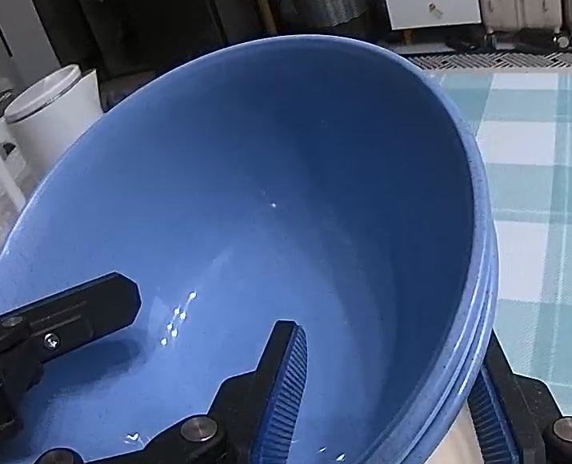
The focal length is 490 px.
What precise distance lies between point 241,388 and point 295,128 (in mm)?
129

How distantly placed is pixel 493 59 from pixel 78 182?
1.863 m

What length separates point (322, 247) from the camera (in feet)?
0.637

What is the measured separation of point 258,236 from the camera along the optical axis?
0.214 metres

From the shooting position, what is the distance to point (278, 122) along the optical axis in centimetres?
20.0

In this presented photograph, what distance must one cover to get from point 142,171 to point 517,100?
0.470 meters

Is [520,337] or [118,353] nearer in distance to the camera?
[118,353]

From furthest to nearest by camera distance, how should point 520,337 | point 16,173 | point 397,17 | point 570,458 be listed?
point 397,17, point 16,173, point 520,337, point 570,458

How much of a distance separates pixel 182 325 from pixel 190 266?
27 millimetres

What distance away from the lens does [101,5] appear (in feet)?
8.630

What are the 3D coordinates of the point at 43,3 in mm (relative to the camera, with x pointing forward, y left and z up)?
(2803, 1742, 1505)

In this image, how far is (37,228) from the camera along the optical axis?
7.53 inches

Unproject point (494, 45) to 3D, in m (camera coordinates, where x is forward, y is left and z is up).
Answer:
(1.758, -0.828, 0.769)

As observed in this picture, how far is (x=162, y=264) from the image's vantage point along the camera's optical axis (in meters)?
0.216

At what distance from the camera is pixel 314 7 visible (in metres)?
2.031

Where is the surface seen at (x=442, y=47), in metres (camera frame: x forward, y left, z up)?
(1.900, -0.643, 0.790)

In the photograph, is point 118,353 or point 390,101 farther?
point 118,353

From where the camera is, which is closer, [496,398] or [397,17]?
[496,398]

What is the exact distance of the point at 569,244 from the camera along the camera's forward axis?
1.115 feet

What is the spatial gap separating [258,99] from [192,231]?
0.065m

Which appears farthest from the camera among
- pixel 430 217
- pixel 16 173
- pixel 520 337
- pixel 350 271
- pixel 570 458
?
pixel 16 173

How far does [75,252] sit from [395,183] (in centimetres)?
13.7

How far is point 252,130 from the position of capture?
0.677 feet
